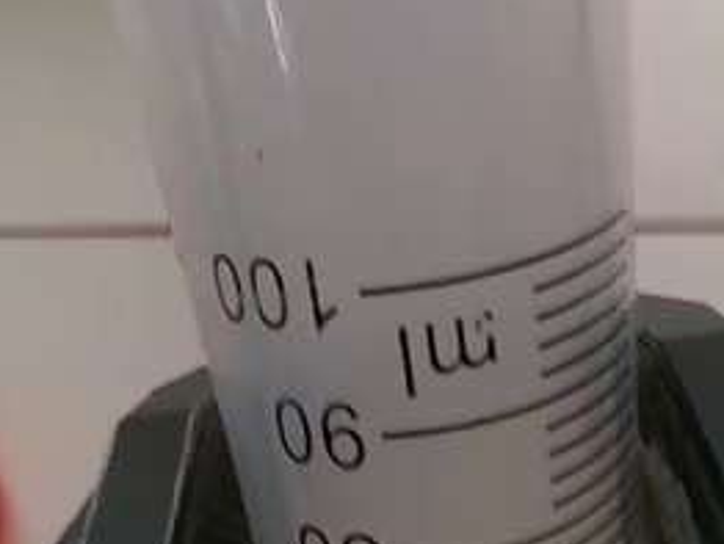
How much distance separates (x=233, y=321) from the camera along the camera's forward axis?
0.073 meters

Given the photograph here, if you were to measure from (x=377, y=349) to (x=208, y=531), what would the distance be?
0.055ft

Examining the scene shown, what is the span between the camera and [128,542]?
6.8 centimetres

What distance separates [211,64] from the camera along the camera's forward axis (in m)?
0.068

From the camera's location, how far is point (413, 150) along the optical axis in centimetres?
6.7

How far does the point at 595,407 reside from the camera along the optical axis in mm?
75

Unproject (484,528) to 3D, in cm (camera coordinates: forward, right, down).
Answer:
(7.3, 0.8, 1.7)

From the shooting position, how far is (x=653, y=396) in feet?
0.250

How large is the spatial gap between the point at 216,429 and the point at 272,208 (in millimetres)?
20

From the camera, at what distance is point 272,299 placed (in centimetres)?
7.1

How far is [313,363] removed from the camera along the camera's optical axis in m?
0.071

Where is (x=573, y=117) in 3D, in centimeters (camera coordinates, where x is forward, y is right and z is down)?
(7.0, 1.3, -1.0)

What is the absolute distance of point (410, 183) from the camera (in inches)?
2.64

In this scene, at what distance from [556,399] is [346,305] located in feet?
0.051

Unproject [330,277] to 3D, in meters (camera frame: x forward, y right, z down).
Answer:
(0.069, -0.002, 0.000)
